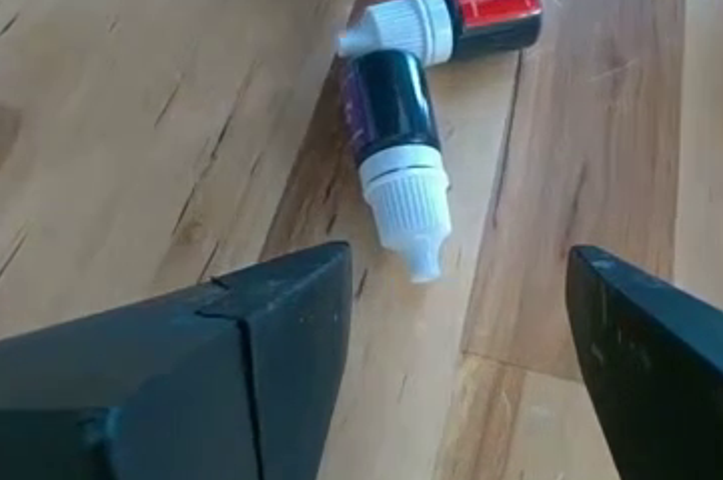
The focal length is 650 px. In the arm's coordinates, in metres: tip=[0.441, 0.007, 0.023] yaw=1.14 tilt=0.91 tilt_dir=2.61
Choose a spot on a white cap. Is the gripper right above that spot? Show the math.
White cap: at (401, 171)
Where the gripper would land: (440, 318)
Error right in the image ~ -0.010 m
Error up in the image ~ 0.025 m
Image right, in the arm's axes = (cos(yaw), sin(yaw)) = (cos(1.14), sin(1.14)) = (0.418, 0.909)
Image up, in the arm's axes = (-sin(yaw), cos(yaw)) = (-0.909, 0.418)
Move = error right * image right + error up * image up = -0.010 * (0.418, 0.909) + 0.025 * (-0.909, 0.418) = (-0.027, 0.001) m
Target = tip + move = (0.441, 0.007) + (-0.027, 0.001) = (0.414, 0.008) m
Length of the move = sqrt((-0.027)**2 + 0.001**2) = 0.027 m
Lined up (within 0.02 m)? 0.027 >= 0.02, so no
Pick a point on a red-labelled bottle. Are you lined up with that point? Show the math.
Red-labelled bottle: at (459, 21)
Where the gripper would land: (440, 318)
Error right in the image ~ 0.002 m
Error up in the image ~ 0.065 m
Image right, in the arm's axes = (cos(yaw), sin(yaw)) = (cos(1.14), sin(1.14)) = (0.418, 0.909)
Image up, in the arm's axes = (-sin(yaw), cos(yaw)) = (-0.909, 0.418)
Move = error right * image right + error up * image up = 0.002 * (0.418, 0.909) + 0.065 * (-0.909, 0.418) = (-0.058, 0.029) m
Target = tip + move = (0.441, 0.007) + (-0.058, 0.029) = (0.383, 0.036) m
Length of the move = sqrt((-0.058)**2 + 0.029**2) = 0.065 m
Lined up (within 0.02 m)? 0.065 >= 0.02, so no
